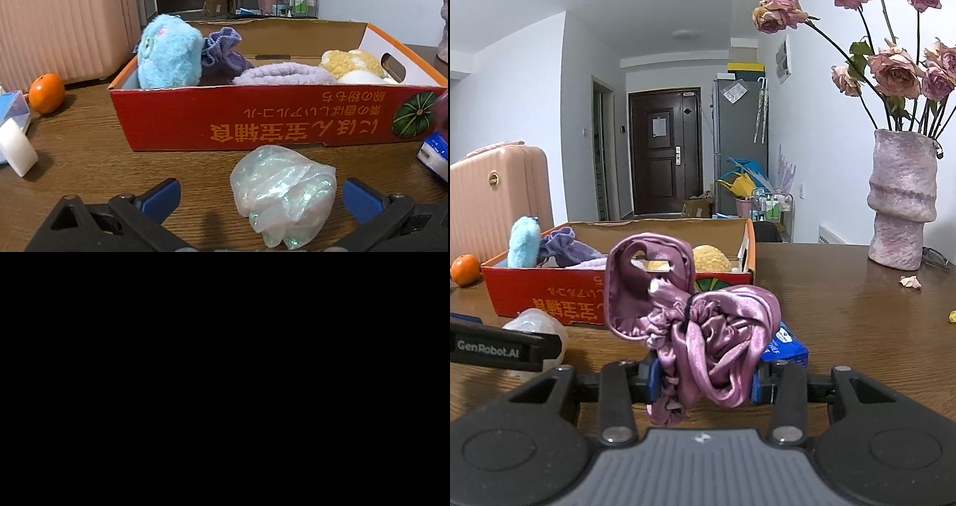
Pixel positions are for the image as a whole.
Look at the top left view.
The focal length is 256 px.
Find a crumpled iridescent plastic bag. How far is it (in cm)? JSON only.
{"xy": [284, 194], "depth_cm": 13.0}
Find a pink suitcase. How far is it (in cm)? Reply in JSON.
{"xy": [59, 15], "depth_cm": 26.7}
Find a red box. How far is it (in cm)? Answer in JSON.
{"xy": [264, 121], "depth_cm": 21.3}
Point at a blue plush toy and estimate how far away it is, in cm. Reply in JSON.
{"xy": [168, 56], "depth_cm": 19.7}
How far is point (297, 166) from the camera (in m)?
0.14
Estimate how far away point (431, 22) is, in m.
0.75
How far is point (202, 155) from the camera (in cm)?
22.9
